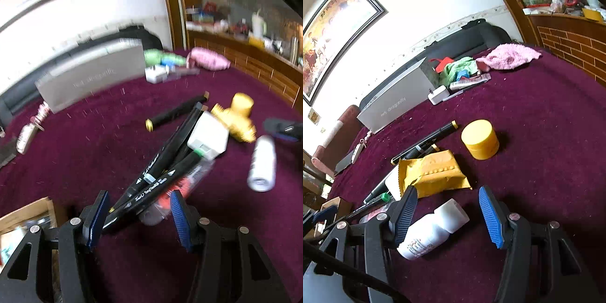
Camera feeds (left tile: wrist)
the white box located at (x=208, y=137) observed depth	6 inches
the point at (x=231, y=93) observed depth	11 inches
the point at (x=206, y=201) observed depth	6 inches
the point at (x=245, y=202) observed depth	5 inches
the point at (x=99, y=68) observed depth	11 inches
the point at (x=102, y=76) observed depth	12 inches
